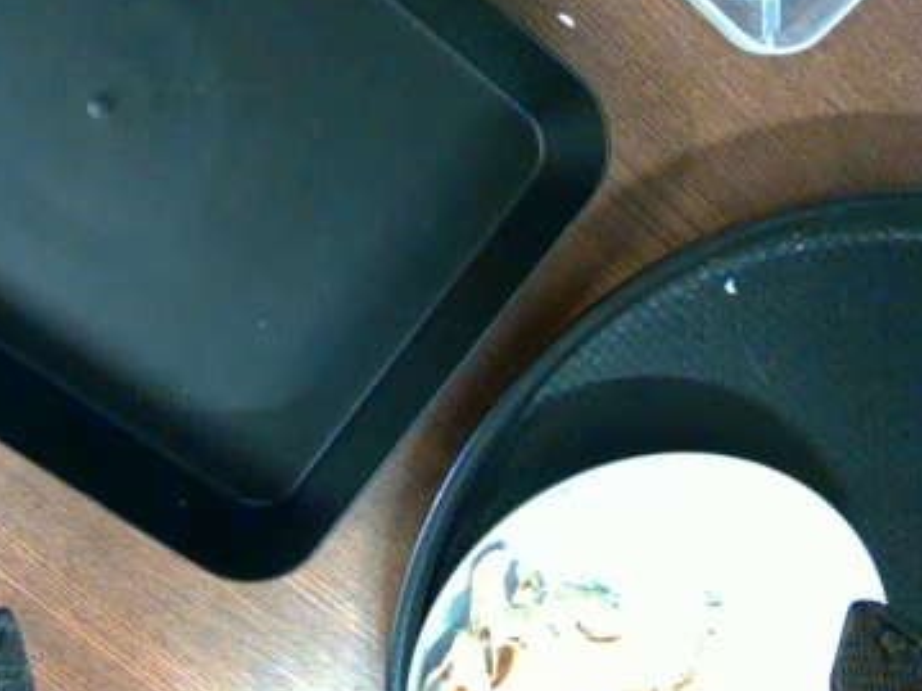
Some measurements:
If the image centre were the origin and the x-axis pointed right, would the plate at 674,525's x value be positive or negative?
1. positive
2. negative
1
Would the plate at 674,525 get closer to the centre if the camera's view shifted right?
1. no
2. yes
2
